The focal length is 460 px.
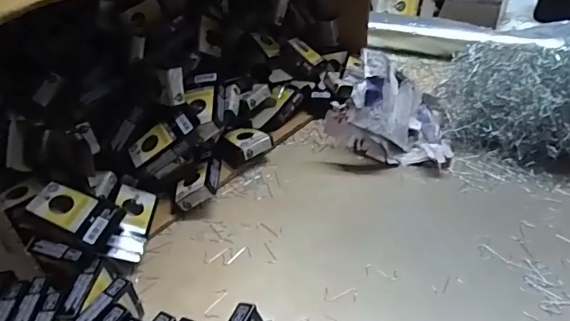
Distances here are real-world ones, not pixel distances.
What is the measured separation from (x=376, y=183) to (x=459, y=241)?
13.5cm

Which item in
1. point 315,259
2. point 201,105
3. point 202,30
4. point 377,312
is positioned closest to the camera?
point 377,312

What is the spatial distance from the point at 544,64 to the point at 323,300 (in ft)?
1.338

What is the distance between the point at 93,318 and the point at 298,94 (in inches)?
17.32

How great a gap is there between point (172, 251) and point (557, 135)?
505mm

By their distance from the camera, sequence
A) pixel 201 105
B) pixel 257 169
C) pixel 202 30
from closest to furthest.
pixel 201 105, pixel 257 169, pixel 202 30

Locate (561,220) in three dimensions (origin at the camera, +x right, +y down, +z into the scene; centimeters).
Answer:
(32.5, 7.1, 53.7)

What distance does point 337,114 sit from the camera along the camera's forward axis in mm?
631

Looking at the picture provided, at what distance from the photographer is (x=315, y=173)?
0.650m

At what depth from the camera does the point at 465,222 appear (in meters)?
0.550

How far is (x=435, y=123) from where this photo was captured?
68.1 cm

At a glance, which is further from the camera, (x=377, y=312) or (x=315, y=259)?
(x=315, y=259)

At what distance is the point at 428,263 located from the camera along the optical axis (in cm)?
50.7

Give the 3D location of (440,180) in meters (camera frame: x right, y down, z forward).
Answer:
(0.207, 0.027, 0.611)

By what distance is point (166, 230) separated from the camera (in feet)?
1.926

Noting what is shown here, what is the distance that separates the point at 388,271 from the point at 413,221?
3.44 inches

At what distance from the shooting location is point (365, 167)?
0.651 metres

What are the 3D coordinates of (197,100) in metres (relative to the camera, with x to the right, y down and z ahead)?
(-0.114, -0.078, 0.596)

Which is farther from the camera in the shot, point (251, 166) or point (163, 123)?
point (251, 166)

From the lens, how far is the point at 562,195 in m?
0.568

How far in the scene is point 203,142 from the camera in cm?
61.7

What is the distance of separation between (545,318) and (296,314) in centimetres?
24.0

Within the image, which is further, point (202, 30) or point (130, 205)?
point (202, 30)
